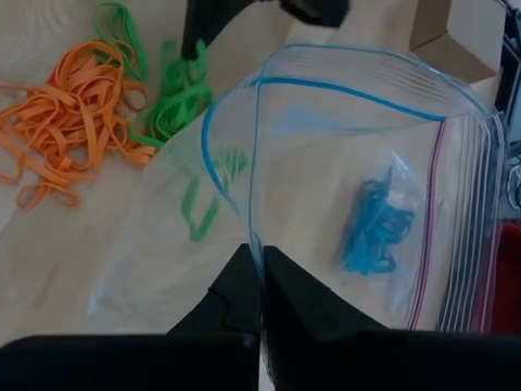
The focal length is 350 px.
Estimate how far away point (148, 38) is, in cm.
31.0
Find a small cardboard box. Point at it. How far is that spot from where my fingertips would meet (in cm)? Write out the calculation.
Where the fingertips would meet: at (256, 256), depth ~ 10.9 cm
Small cardboard box: at (455, 42), depth ~ 42.4 cm
Forward = object depth - fingertip depth = 42.4 - 10.9 = 31.5 cm
Right of the fingertips ~ 27.3 cm
Down from the fingertips ~ -20.5 cm
Distance = sqrt(forward**2 + right**2 + down**2) = sqrt(31.5**2 + 27.3**2 + (-20.5)**2) = 46.5 cm
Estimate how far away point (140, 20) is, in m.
0.308
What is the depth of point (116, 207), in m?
0.286
